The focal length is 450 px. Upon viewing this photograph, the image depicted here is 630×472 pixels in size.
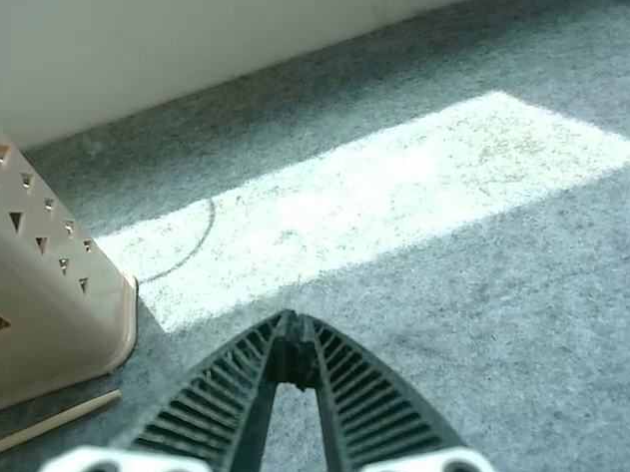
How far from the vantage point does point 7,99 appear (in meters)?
0.38

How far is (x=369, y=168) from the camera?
1.022 ft

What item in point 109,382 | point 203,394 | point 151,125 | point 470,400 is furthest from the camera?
point 151,125

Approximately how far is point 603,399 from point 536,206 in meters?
0.12

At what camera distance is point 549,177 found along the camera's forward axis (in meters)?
0.28

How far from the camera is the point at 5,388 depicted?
233mm

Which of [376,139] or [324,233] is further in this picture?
[376,139]

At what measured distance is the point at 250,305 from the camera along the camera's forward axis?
0.25m

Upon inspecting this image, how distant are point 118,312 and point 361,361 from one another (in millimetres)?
192

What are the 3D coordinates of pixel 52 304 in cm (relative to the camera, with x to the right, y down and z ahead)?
(-11.7, 3.1, 20.4)

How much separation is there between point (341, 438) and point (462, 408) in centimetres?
13.4

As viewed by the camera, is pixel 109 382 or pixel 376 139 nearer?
pixel 109 382

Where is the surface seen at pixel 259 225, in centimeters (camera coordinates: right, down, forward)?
(-3.7, -0.7, 29.5)

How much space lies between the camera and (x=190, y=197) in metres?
0.33

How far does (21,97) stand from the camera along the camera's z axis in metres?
0.39

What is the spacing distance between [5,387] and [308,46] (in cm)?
36.2

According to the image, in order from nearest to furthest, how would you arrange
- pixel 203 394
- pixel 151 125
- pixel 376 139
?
1. pixel 203 394
2. pixel 376 139
3. pixel 151 125

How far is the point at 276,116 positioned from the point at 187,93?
108 millimetres

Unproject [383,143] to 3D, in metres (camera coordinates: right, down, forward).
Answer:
(0.050, -0.067, 0.326)

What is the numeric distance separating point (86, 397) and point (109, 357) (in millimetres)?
22

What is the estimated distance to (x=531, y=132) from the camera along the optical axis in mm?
304

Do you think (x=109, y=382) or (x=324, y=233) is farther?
(x=324, y=233)

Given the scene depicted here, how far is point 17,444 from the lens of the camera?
0.23 metres
